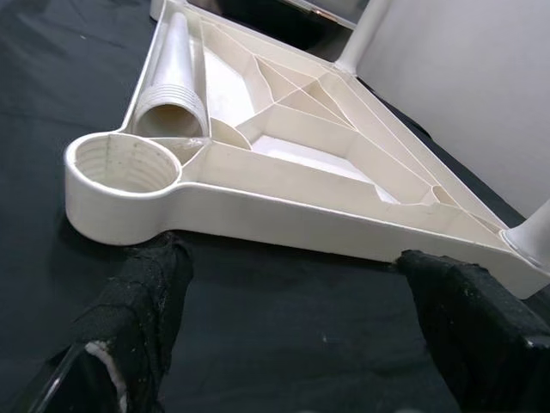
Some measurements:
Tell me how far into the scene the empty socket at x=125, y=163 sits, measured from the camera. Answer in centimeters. 18.0
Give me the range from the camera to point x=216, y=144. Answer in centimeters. 20.8
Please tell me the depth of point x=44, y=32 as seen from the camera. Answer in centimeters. 35.9
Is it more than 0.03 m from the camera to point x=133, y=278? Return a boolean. true
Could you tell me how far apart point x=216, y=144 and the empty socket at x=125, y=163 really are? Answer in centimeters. 5.4
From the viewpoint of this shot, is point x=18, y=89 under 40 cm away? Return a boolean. true
